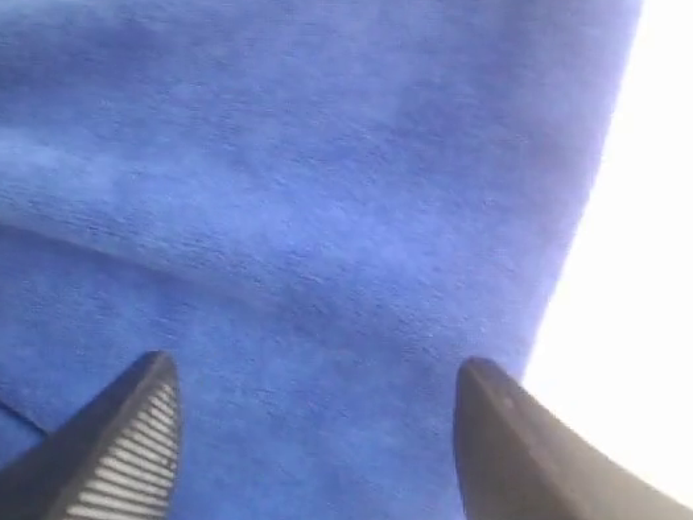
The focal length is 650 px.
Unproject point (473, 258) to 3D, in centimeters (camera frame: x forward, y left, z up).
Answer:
(15.4, -3.0, 0.1)

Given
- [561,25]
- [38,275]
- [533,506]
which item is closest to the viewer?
[533,506]

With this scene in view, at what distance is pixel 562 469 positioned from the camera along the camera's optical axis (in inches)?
3.28

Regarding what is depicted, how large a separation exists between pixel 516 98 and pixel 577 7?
22mm

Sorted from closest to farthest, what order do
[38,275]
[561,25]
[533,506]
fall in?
[533,506] < [561,25] < [38,275]

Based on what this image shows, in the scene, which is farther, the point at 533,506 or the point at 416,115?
the point at 416,115

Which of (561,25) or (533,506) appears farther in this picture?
(561,25)

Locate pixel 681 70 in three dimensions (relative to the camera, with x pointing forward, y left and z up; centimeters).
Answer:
(15.7, -7.9, 4.5)

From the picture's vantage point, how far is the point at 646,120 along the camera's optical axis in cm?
15.9

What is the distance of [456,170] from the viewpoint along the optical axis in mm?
154

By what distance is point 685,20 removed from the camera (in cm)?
15.5

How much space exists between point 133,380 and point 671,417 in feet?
0.436

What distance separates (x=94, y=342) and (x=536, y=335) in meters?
0.116

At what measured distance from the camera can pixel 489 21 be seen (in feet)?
0.479

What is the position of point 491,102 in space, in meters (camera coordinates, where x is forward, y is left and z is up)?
(0.150, -0.033, 0.036)

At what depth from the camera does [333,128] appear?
0.157 metres

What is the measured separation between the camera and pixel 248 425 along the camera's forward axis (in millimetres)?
169

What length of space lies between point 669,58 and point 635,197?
0.033m

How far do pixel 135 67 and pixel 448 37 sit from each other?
78mm

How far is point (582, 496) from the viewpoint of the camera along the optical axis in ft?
0.252

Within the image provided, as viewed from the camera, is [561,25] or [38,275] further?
[38,275]

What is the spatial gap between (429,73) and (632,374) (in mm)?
89

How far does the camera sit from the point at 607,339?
0.167m
